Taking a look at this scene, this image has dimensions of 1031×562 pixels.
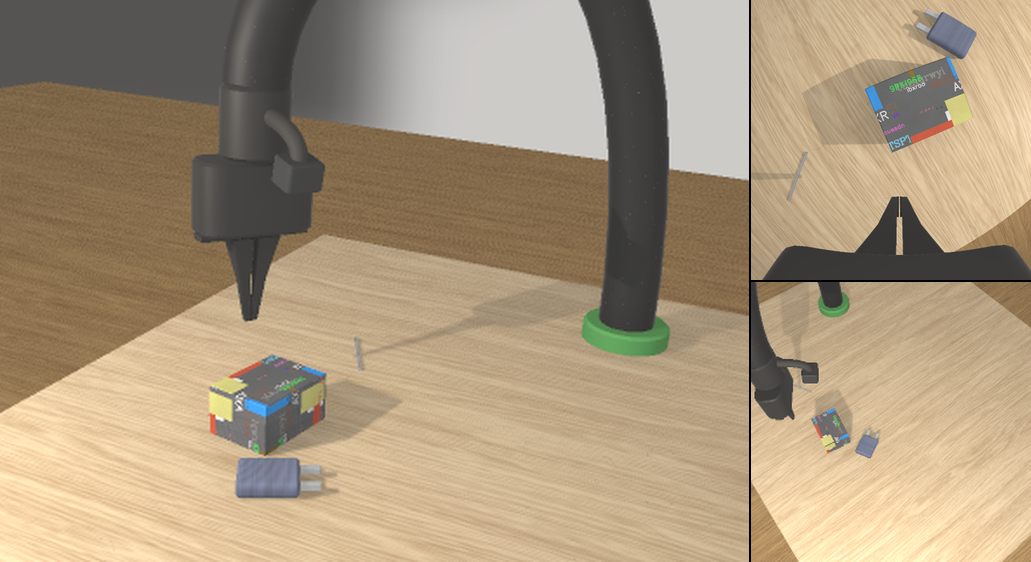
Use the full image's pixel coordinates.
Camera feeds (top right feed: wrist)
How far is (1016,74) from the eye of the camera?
0.615ft

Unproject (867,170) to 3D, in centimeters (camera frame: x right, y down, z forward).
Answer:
(-2.6, 3.5, 20.7)

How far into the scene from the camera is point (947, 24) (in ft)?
0.549

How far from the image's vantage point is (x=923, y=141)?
0.661 feet

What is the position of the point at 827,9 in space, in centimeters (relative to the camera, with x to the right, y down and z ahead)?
(-7.8, -15.5, 17.7)

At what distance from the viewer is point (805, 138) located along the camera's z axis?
202mm

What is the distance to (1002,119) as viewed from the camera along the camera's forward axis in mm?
196

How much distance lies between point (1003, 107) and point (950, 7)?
0.137m

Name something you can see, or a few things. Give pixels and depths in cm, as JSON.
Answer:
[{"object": "plug", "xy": [949, 34], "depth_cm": 16.9}, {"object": "box", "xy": [919, 103], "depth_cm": 15.2}]

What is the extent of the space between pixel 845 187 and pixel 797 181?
0.063 meters

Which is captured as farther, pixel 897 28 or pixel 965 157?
pixel 965 157

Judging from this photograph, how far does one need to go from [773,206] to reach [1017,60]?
378 mm

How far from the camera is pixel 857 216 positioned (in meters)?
0.217

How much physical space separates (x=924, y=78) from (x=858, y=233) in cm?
19.9

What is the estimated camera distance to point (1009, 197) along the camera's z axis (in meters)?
0.213

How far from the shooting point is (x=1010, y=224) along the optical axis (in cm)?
97.4
